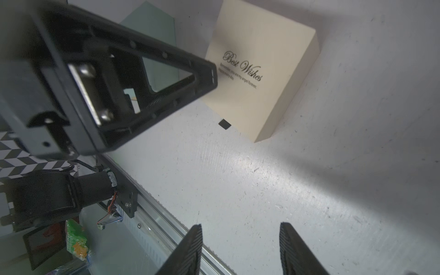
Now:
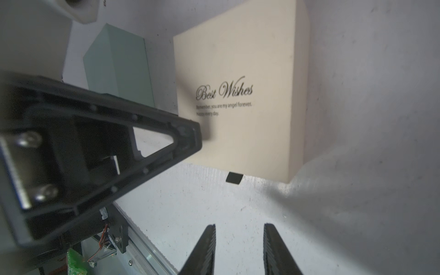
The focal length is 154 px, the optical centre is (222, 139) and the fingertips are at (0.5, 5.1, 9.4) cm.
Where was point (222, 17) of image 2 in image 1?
[262, 13]
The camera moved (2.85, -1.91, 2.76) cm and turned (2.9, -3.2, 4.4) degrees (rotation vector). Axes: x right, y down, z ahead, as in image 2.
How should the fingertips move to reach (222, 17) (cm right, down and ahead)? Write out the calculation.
In image 1: (262, 13)
Lens distortion: small
Without the rotation = (262, 13) rotated by (-2.9, 3.2, -4.4) degrees = (260, 21)
Disparity in x = 260 − 222 = 38 px
Pixels from centre = 260 − 222 = 38 px
Depth = (focal length × move right − pixels from centre × move ahead) ÷ disparity = (154 × 2.85 − 38 × 2.76) ÷ 38 = (438.9 − 104.88) ÷ 38 = 334.02 ÷ 38 = 8.8 cm
Right of the camera ≈ 0.0 cm
Down from the camera ≈ -6.5 cm
Offset = (right, down, depth) − fingertips = (0.0, -6.5, 8.8) − (0.5, 5.1, 9.4) = (-0.5, -11.6, -0.6) cm
Between the fingers? no
